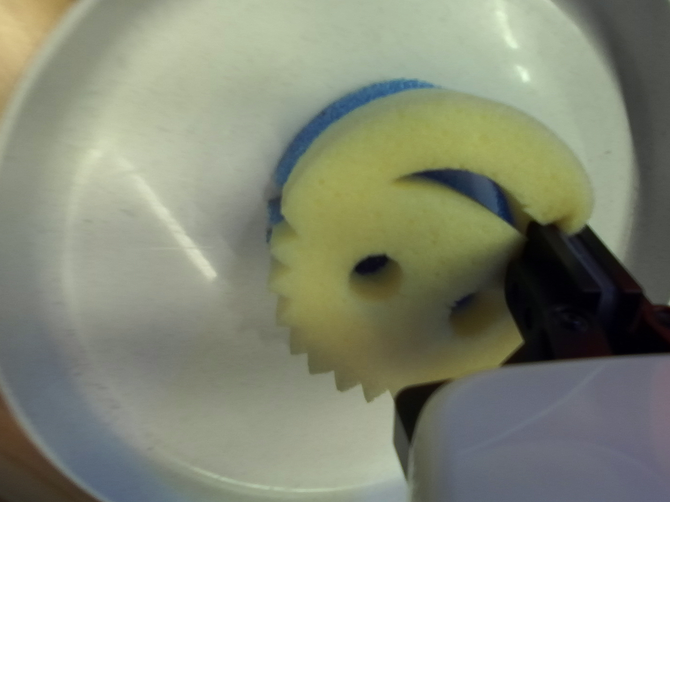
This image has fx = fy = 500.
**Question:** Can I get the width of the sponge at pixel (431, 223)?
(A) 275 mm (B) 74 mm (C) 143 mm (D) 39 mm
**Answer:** (B) 74 mm

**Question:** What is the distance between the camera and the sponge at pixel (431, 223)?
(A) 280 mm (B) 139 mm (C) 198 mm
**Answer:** (B) 139 mm

